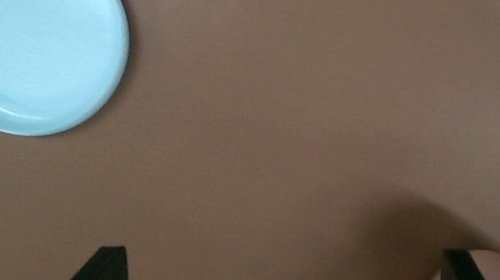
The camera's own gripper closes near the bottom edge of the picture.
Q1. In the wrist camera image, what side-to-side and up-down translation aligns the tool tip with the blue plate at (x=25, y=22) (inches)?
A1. Left: 10.6 in, up: 3.3 in.

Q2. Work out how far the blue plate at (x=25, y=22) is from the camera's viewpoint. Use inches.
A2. 19.8 in.

